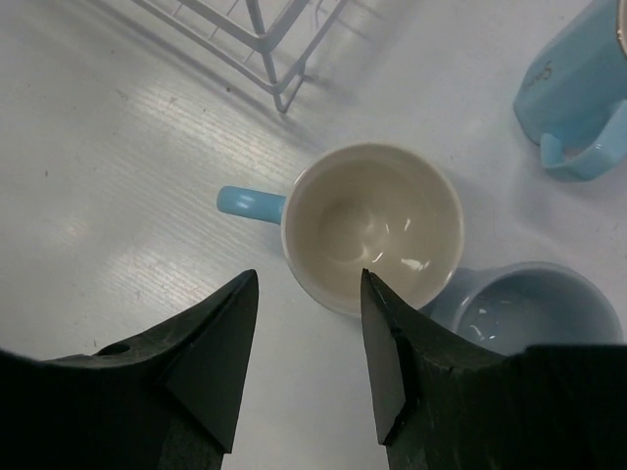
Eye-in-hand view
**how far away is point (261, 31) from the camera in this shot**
16.8 centimetres.

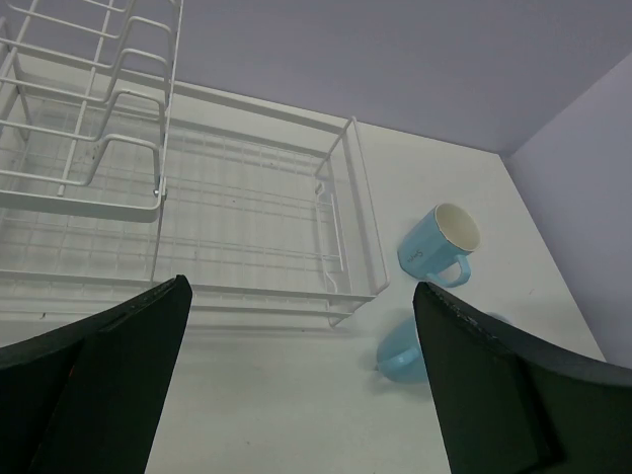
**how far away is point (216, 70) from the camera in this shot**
62.5 centimetres.

